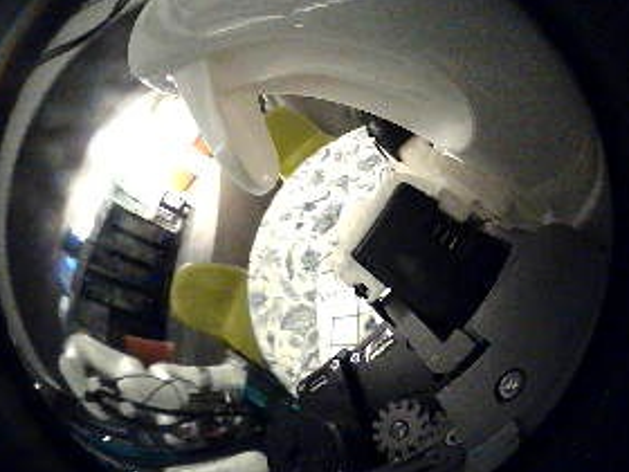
The camera's distance to the point at (279,120) comes out to 111.2 cm.
The distance from the camera to the point at (216,320) is 93.5 cm.
When the point at (239,362) and the point at (297,142) are compared by camera distance, the farther is the point at (297,142).
From the lens, the point at (234,302) is about 103.6 cm away.
From the viewpoint of this photo, the point at (230,286) is 99.1 cm away.
The vector from the point at (234,302) to the point at (279,120) has a length of 136.5 cm.
From where the picture was taken, the point at (205,320) is about 87.7 cm away.
distance from the point at (297,142) to the point at (205,320) is roughly 142.3 cm
